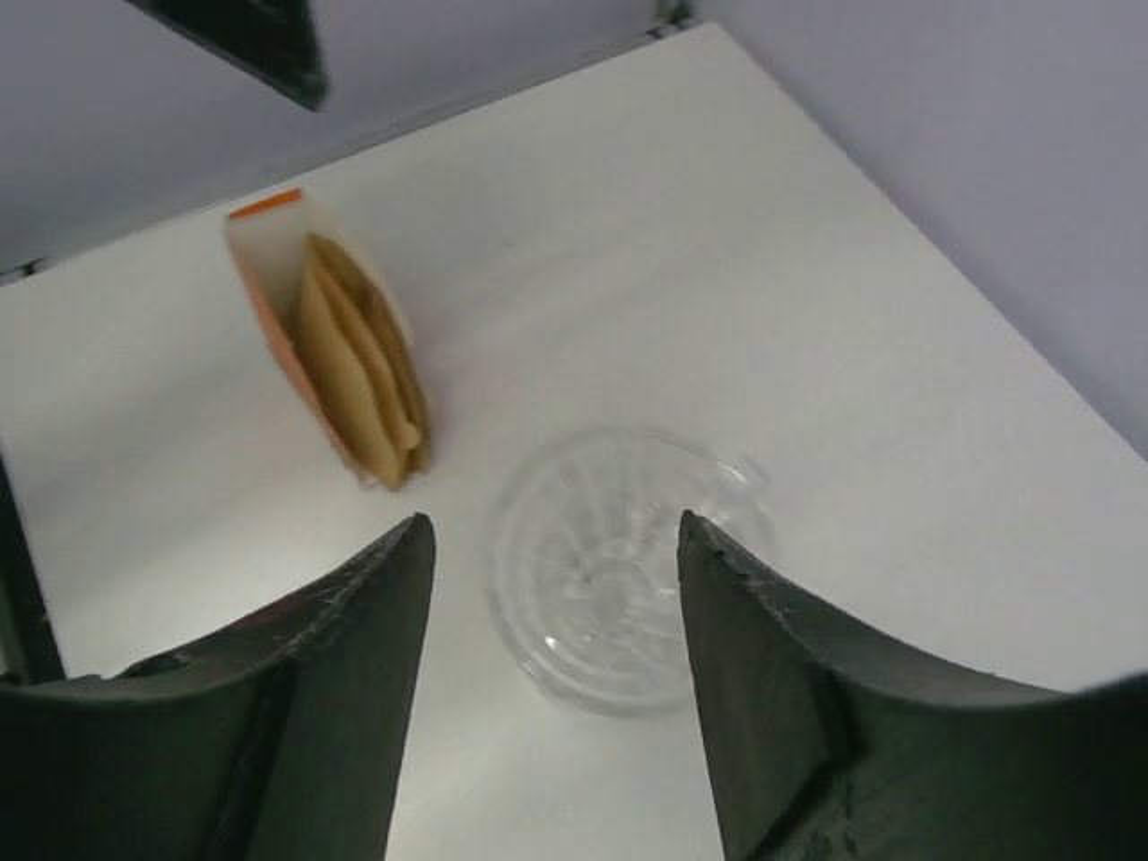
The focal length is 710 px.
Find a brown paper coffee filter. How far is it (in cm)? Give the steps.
Pixel: (332, 366)
Opposite edges: (300, 294), (389, 488)
Span in pixels = √((389 - 300)² + (488 - 294)²) = 213 px
True span ≈ 13.8 cm
Distance = focal length · true span / span in pixels = 710 · 13.8 / 213 = 46.0 cm
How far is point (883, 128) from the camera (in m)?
0.588
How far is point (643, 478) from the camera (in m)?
0.486
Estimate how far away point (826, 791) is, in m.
0.068
